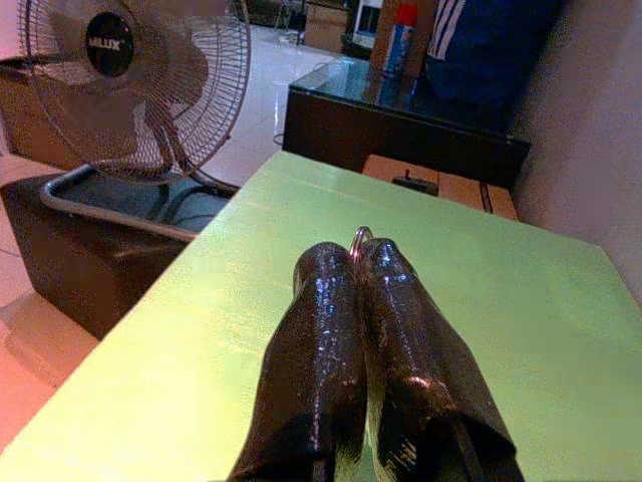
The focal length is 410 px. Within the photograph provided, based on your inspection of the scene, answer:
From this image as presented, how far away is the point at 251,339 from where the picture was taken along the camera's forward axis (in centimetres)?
30.0

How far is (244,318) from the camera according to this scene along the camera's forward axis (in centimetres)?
31.5

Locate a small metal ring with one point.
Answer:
(358, 238)

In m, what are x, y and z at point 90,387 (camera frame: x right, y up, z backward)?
(-0.143, -0.094, -0.250)

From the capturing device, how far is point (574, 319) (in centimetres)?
38.6

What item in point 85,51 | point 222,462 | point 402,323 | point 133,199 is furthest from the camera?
point 133,199

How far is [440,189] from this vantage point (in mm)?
801

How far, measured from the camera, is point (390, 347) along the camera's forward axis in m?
0.062

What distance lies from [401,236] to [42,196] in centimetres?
69.8

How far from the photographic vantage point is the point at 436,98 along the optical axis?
3.200 ft

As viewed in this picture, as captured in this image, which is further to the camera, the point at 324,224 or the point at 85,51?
the point at 85,51

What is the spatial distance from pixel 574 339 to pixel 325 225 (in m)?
0.257

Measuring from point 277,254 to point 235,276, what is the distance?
51 mm

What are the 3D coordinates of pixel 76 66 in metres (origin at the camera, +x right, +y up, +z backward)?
(-0.413, 0.283, -0.683)

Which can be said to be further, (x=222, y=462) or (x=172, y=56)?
(x=172, y=56)

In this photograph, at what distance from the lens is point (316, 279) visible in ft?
0.251

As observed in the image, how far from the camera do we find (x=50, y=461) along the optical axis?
215 mm

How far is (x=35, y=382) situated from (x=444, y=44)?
1161 mm
